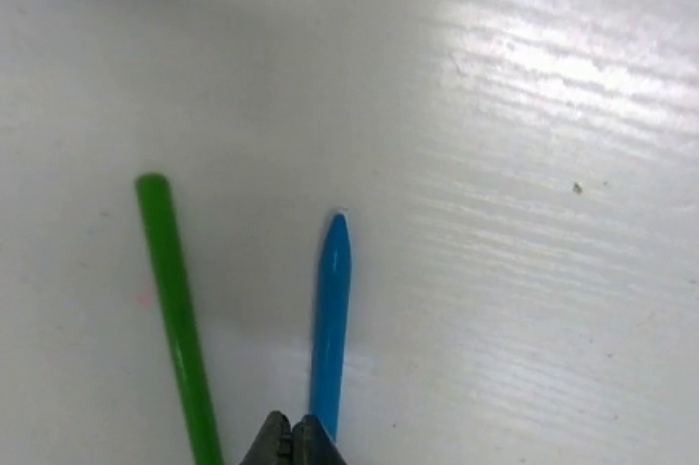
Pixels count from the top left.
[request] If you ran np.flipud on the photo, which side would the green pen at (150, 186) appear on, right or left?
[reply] left
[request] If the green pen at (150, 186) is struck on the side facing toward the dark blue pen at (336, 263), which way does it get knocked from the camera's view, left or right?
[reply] left
